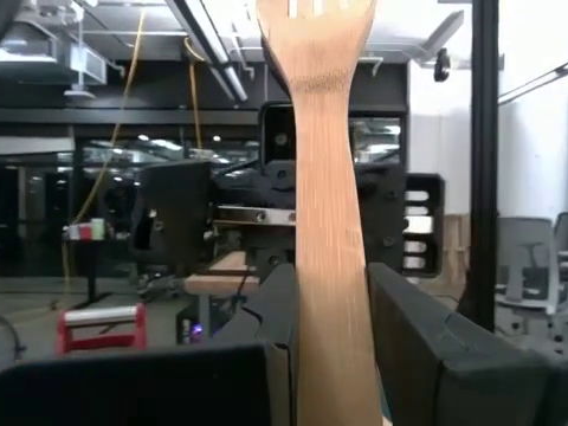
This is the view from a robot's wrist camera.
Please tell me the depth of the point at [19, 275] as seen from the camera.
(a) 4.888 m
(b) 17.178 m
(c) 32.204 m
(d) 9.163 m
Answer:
(a) 4.888 m
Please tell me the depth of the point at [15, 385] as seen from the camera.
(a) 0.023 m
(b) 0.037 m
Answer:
(b) 0.037 m
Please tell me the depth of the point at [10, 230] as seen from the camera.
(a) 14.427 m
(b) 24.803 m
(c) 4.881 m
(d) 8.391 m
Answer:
(c) 4.881 m
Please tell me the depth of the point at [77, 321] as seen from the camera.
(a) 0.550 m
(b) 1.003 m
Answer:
(a) 0.550 m
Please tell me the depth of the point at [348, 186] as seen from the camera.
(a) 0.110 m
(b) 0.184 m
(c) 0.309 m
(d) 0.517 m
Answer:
(a) 0.110 m
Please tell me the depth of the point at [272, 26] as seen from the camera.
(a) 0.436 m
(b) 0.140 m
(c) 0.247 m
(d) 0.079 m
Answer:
(b) 0.140 m
